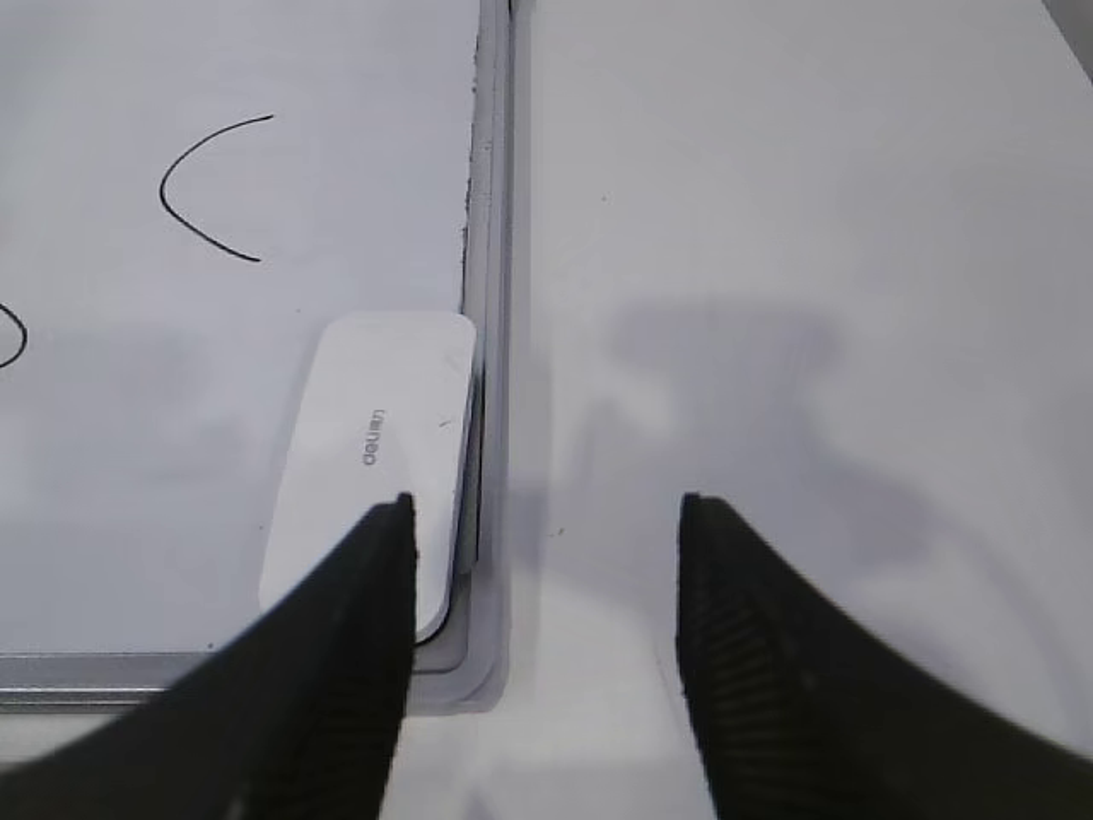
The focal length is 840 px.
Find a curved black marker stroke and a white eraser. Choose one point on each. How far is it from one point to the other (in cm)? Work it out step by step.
Curved black marker stroke: at (267, 118), depth ≈ 44.8 cm
White eraser: at (385, 410), depth ≈ 30.1 cm
Difference across the image ≈ 17.5 cm
Depth difference = 44.8 - 30.1 = 14.7 cm
Distance = sqrt(difference across the image^2 + depth difference^2) = sqrt(17.5^2 + 14.7^2) = 22.9 cm
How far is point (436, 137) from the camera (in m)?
0.43
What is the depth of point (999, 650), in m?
0.29
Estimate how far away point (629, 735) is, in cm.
28.1
